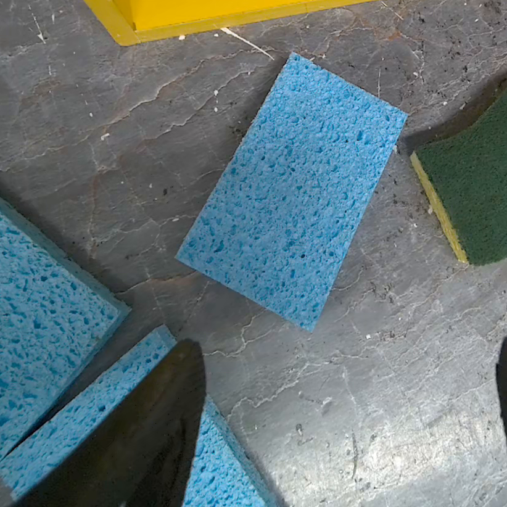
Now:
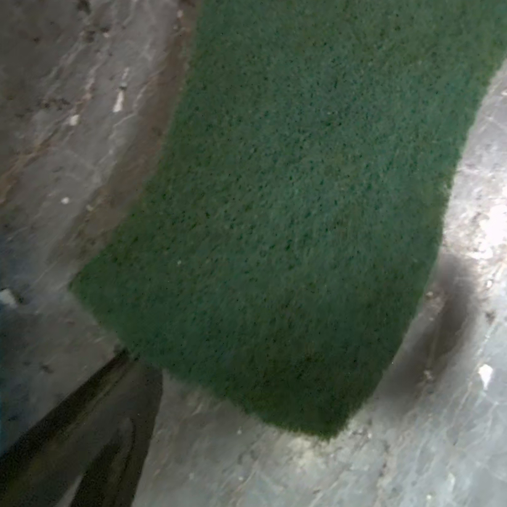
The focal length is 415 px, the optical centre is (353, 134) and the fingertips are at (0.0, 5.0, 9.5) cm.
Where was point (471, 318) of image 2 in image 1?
out of view
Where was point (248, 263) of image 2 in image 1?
[486, 177]
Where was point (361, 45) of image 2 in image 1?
out of view
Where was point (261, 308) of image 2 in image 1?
[482, 195]
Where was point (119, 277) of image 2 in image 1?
[439, 163]
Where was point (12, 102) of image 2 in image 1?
[428, 85]
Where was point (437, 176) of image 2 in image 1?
out of view
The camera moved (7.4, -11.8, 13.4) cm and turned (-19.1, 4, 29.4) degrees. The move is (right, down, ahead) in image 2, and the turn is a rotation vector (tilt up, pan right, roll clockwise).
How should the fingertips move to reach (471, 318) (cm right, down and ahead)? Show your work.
Match in image 1: out of view, so can't triangulate
Depth ≈ 11.9 cm
Right of the camera ≈ 3.4 cm
Down from the camera ≈ 5.0 cm
From the fingertips = (right, down, depth) − fingertips = (3.4, 5.0, 11.9) − (0.0, 5.0, 9.5) = (3.4, 0.0, 2.4) cm
Would the fingertips close on that exact spot? no
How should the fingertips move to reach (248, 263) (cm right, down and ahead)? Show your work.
Match in image 1: (486, 177)
Lens distortion: small
Corrected for the turn = (486, 177) rotated by (19.1, -4, -29.4) degrees = (429, -23)
Disparity in y = -23 − 263 = -286 px
Pixels from centre = -23 − 134 = -157 px
Depth = (focal length × move down − pixels from centre × move ahead) ÷ disparity = (415 × (-11.8) − (-157) × 13.4) ÷ (-286) = (-4897 − (-2103.8)) ÷ (-286) = -2793.2 ÷ (-286) = 9.8 cm
Right of the camera = (x − centre x) × depth ÷ focal length = (248 − 353) × 9.8 ÷ 415 = -2.5 cm
Down from the camera = (y − centre y) × depth ÷ focal length = (263 − 134) × 9.8 ÷ 415 = 3.0 cm
From the fingertips = (right, down, depth) − fingertips = (-2.5, 3.0, 9.8) − (0.0, 5.0, 9.5) = (-2.5, -2.0, 0.3) cm
Would the fingertips close on that exact spot? no
